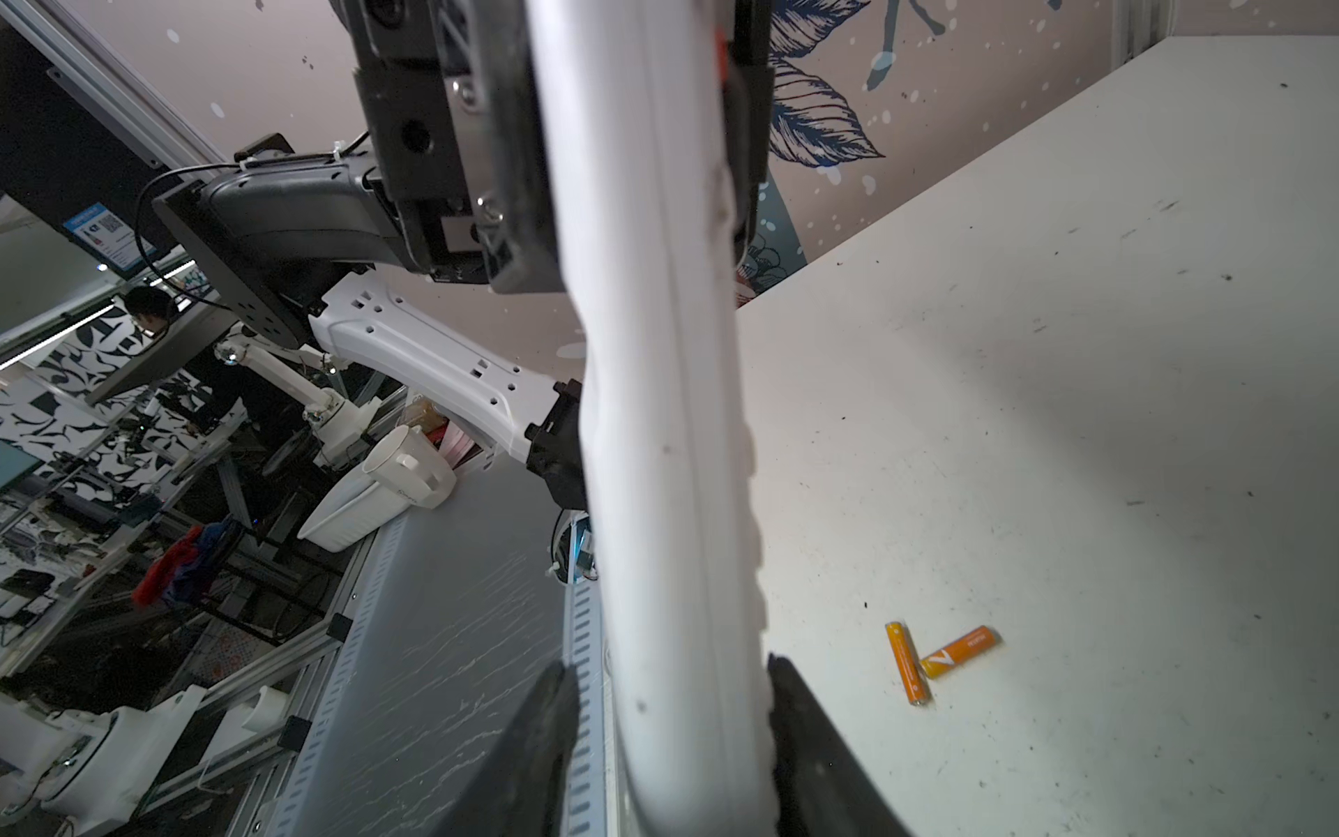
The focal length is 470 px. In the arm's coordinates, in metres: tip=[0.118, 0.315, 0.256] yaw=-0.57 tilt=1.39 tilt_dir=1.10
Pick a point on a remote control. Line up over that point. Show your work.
Remote control: pixel (667, 469)
Going straight down, the gripper lands: below the picture
Gap right in the picture ≈ 0.030 m
Gap up in the picture ≈ -0.007 m (measured parallel to the ground, though from here the point appears above the landing spot)
Picture right, in the arm's axes = (cos(yaw), sin(yaw)) = (cos(-0.57), sin(-0.57)) = (0.842, -0.540)
Picture up, in the arm's axes = (-sin(yaw), cos(yaw)) = (0.540, 0.842)
Move = gap right × picture right + gap up × picture up = 0.030 × (0.842, -0.540) + (-0.007) × (0.540, 0.842) = (0.021, -0.022) m
Target = tip + move = (0.118, 0.315) + (0.021, -0.022) = (0.139, 0.293) m
Length of the move = √(0.021² + (-0.022)²) = 0.030 m
Lined up before moving (within 0.02 m)? 0.030 ≥ 0.02, so no
